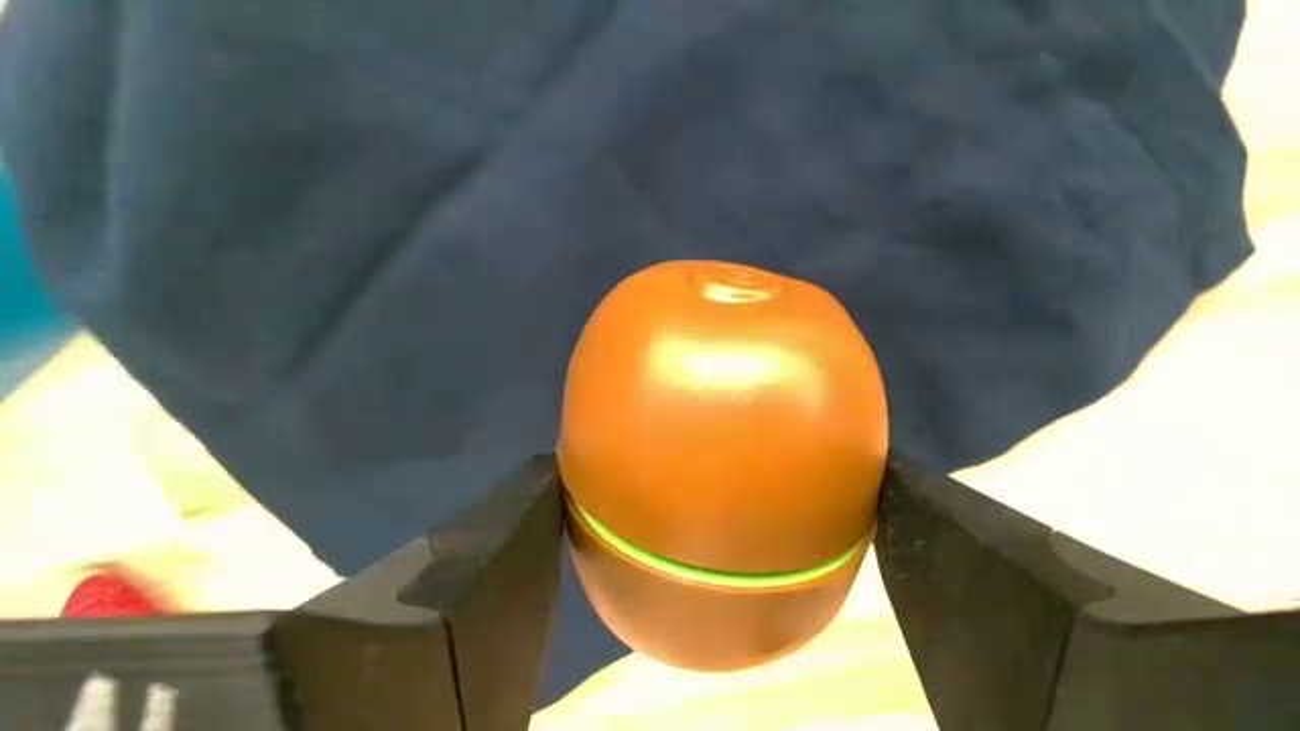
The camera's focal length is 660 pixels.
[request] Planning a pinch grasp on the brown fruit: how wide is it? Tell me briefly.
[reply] 4.6 centimeters or so.
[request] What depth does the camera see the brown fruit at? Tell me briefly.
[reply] Approximately 8.3 centimeters.
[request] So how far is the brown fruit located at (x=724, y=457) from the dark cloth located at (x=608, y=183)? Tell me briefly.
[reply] roughly 7.0 centimeters
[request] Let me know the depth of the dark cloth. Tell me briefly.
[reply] About 13.1 centimeters.
